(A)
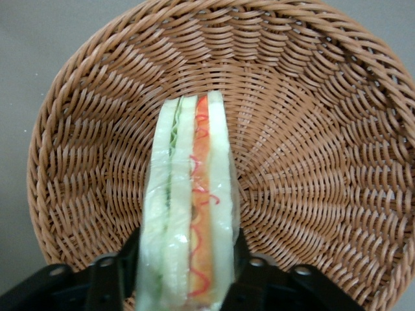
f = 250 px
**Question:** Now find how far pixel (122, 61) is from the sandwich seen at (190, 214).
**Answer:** 11.8 centimeters.

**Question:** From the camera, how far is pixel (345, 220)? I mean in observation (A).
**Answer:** 21.9 centimeters.

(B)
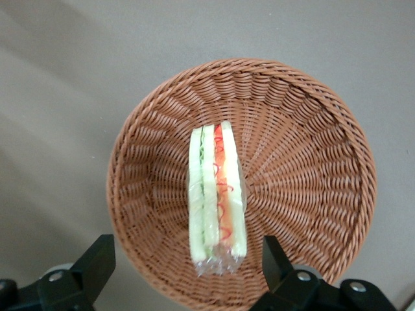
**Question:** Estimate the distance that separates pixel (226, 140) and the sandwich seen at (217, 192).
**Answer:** 6.0 centimeters.

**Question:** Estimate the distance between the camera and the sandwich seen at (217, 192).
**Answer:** 23.6 centimeters.

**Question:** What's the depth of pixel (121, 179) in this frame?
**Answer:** 28.5 centimeters.

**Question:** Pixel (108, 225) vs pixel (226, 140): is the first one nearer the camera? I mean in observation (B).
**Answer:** Nope.

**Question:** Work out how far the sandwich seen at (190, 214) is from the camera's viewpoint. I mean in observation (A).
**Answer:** 13.7 centimeters.

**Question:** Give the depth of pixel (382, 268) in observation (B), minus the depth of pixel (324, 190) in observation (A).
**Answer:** 12.0 centimeters.

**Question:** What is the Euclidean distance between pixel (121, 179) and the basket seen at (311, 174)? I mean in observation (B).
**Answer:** 22.5 centimeters.

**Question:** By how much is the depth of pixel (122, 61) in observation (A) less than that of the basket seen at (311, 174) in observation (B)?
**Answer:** 13.2 centimeters.

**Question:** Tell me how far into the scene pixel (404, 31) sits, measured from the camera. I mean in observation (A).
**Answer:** 20.3 centimeters.

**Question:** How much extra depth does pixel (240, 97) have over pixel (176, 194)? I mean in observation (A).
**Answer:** 6.1 centimeters.

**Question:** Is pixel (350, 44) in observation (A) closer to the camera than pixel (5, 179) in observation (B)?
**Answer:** Yep.

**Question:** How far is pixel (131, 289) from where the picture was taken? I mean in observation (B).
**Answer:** 35.2 centimeters.

